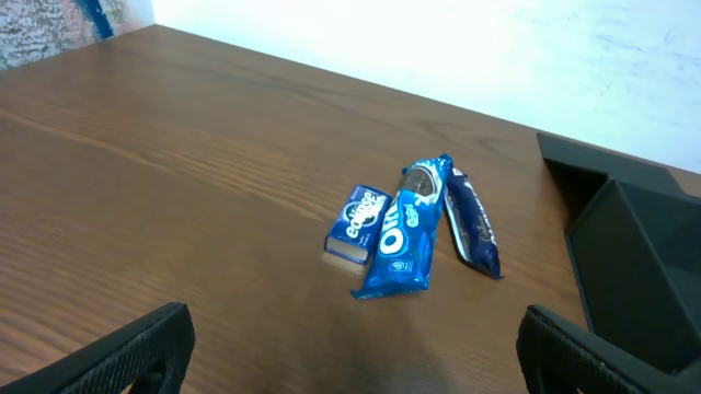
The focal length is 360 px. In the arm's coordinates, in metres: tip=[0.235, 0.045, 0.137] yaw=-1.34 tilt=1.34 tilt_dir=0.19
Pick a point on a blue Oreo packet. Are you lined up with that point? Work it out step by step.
Blue Oreo packet: pixel (398, 275)
Going straight down, the gripper lands: below the picture
Gap right in the picture ≈ 0.054 m
Gap up in the picture ≈ 0.114 m
Picture right, in the arm's axes = (cos(yaw), sin(yaw)) = (cos(-1.34), sin(-1.34)) = (0.229, -0.973)
Picture up, in the arm's axes = (-sin(yaw), cos(yaw)) = (0.973, 0.229)
Move = gap right × picture right + gap up × picture up = 0.054 × (0.229, -0.973) + 0.114 × (0.973, 0.229) = (0.123, -0.026) m
Goal = tip + move = (0.235, 0.045) + (0.123, -0.026) = (0.358, 0.019) m
Distance to move = √(0.123² + (-0.026)²) = 0.126 m
Lined up (within 0.02 m)? 0.126 ≥ 0.02, so no
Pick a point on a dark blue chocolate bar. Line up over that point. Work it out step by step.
Dark blue chocolate bar: pixel (471, 229)
Going straight down, the gripper lands: below the picture
Gap right in the picture ≈ 0.133 m
Gap up in the picture ≈ 0.185 m
Picture right, in the arm's axes = (cos(yaw), sin(yaw)) = (cos(-1.34), sin(-1.34)) = (0.229, -0.973)
Picture up, in the arm's axes = (-sin(yaw), cos(yaw)) = (0.973, 0.229)
Move = gap right × picture right + gap up × picture up = 0.133 × (0.229, -0.973) + 0.185 × (0.973, 0.229) = (0.210, -0.087) m
Goal = tip + move = (0.235, 0.045) + (0.210, -0.087) = (0.445, -0.042) m
Distance to move = √(0.210² + (-0.087)²) = 0.227 m
Already lined up (within 0.02 m)? 0.227 ≥ 0.02, so no
